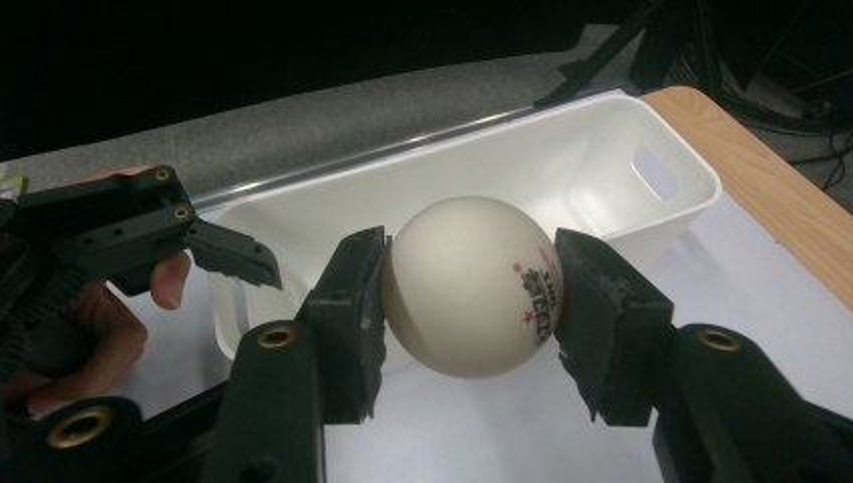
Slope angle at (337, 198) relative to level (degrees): 89
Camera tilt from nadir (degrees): 34
